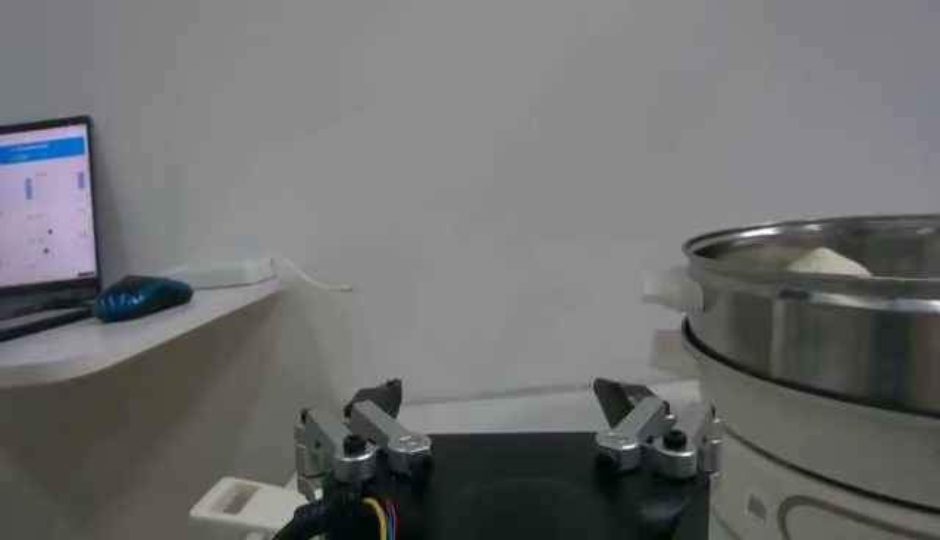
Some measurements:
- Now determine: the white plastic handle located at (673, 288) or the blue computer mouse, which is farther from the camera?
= blue computer mouse
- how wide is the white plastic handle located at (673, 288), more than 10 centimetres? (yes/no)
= no
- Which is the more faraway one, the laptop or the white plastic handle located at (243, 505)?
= laptop
